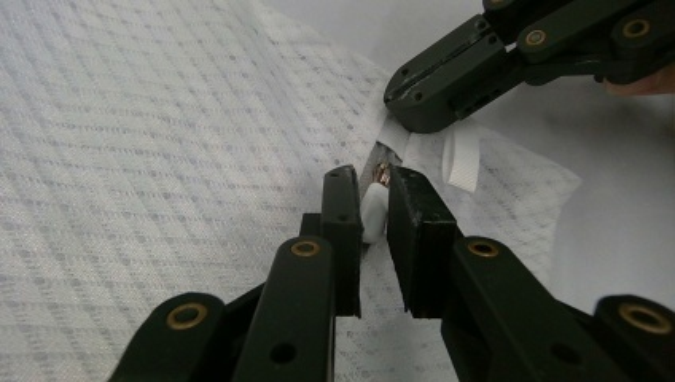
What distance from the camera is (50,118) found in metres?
0.099

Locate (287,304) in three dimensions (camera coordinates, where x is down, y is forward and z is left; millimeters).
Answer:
(18, 55, 8)

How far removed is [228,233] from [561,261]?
122 mm

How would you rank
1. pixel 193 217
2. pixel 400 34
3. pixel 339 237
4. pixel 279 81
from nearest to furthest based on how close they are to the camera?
pixel 339 237 < pixel 193 217 < pixel 279 81 < pixel 400 34

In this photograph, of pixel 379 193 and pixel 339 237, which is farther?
pixel 379 193

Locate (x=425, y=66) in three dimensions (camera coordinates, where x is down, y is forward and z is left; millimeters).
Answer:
(-41, 114, -30)

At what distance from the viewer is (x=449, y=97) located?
11.1 cm

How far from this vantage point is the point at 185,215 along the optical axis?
0.099 metres

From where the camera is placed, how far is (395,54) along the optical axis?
0.495ft

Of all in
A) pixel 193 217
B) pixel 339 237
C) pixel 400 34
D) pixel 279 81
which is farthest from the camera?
pixel 400 34

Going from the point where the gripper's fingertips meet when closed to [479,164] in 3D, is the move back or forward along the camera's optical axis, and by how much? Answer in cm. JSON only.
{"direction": "forward", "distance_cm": 2.4}

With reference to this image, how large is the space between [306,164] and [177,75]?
5.3 centimetres

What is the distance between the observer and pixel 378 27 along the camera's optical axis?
6.10 inches

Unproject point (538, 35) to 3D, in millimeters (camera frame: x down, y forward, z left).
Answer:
(-43, 95, -57)

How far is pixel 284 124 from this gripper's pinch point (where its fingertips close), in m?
0.042

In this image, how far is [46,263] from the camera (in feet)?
0.281

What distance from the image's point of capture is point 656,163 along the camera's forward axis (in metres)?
0.168

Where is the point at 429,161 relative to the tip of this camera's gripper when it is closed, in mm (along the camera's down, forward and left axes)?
(-17, 17, -24)

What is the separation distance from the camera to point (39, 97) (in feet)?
0.331

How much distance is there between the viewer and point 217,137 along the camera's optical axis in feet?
0.365

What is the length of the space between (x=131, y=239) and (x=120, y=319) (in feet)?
0.067

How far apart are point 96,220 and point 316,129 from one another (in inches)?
2.82

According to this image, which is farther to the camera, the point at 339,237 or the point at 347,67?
the point at 347,67

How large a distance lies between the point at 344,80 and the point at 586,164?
4.58 inches

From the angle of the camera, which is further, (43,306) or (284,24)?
(284,24)

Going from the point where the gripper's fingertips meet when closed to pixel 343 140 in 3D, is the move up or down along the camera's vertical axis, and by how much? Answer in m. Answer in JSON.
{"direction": "up", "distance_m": 0.024}

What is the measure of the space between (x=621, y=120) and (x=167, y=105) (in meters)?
0.210
